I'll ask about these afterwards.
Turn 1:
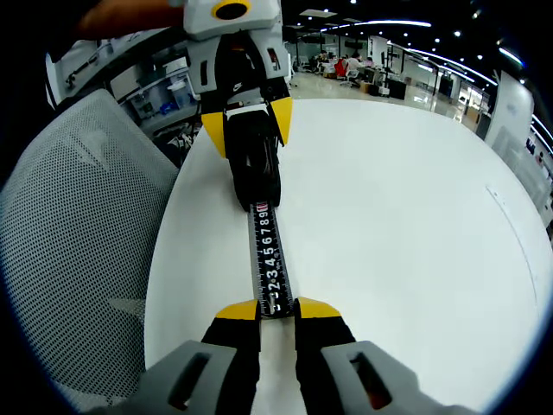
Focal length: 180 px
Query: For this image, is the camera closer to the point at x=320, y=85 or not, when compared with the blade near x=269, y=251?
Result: Nope.
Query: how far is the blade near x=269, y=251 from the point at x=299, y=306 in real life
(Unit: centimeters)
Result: 5.6 cm.
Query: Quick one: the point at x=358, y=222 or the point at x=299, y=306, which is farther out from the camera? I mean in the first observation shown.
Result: The point at x=358, y=222.
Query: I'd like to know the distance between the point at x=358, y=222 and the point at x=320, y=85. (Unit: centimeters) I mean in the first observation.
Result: 458.3 cm.
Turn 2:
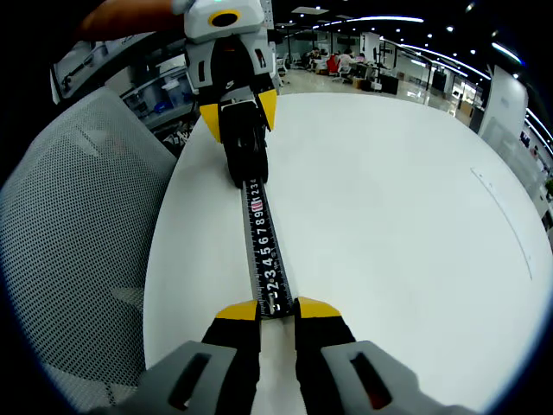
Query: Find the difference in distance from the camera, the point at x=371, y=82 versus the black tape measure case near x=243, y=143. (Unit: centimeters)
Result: 281.8 cm.
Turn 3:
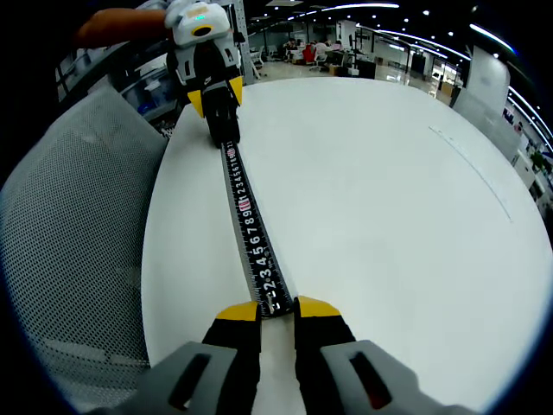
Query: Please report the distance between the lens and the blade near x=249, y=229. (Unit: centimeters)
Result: 15.9 cm.
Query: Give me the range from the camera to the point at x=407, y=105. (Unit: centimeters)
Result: 37.6 cm.
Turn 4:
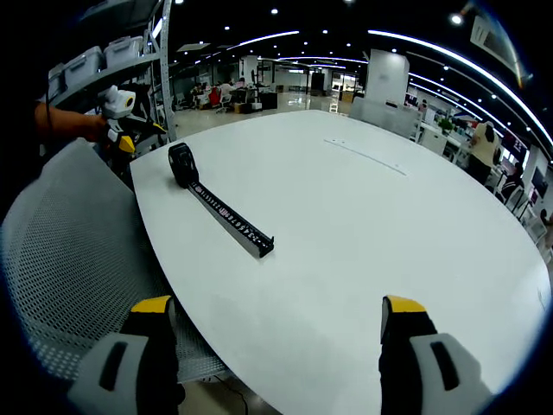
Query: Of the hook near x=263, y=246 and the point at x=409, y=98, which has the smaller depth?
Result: The hook near x=263, y=246.
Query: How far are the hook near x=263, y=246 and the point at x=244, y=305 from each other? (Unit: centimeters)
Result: 7.8 cm.
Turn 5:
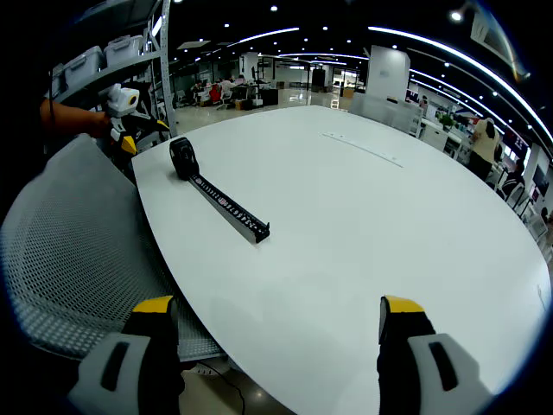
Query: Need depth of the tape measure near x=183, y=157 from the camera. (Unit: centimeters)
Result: 33.6 cm.
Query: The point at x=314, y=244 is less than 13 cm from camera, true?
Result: Nope.
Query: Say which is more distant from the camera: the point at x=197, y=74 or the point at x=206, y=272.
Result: The point at x=197, y=74.
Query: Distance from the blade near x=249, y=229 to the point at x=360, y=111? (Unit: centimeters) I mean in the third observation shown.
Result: 34.6 cm.
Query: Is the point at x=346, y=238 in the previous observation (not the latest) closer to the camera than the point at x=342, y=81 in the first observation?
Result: Yep.
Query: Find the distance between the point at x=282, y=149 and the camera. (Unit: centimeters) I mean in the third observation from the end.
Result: 23.9 cm.
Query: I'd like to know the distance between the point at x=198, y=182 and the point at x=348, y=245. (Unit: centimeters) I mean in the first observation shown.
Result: 20.2 cm.
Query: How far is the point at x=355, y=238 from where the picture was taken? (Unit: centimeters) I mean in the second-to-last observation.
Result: 25.5 cm.
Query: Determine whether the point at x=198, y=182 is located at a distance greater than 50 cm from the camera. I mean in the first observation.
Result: Nope.
